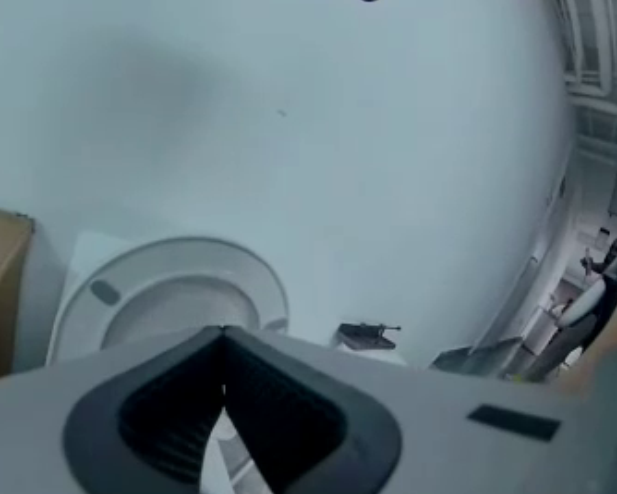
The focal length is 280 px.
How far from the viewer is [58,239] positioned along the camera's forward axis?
39.4cm

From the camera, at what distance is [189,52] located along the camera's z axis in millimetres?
384

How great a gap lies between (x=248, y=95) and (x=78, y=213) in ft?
1.34

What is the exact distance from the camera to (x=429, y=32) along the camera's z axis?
0.69m

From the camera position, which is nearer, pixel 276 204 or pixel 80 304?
pixel 80 304

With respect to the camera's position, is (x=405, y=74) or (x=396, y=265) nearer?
(x=405, y=74)

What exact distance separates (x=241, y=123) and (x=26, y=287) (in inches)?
22.75

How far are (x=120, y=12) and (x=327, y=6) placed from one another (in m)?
0.44

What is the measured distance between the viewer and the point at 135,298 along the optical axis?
0.30 metres

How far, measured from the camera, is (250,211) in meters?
0.61

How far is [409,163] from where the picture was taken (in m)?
0.86

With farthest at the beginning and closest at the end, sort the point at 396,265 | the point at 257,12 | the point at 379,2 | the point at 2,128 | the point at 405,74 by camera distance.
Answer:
the point at 396,265 → the point at 405,74 → the point at 379,2 → the point at 257,12 → the point at 2,128

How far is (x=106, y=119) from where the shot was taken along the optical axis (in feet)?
1.16

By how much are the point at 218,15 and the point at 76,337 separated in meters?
0.57

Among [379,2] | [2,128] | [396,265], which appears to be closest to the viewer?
[2,128]

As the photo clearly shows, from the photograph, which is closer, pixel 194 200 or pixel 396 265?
pixel 194 200

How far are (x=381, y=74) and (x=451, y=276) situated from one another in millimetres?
1113

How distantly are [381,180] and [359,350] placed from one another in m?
0.57

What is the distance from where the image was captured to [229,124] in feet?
1.62

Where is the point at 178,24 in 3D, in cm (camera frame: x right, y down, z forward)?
(-20.2, -38.4, 34.9)

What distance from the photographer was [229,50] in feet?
1.39

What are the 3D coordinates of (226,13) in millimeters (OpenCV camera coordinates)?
(-123, -424, 386)

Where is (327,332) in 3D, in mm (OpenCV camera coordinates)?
(74, 299, 1023)
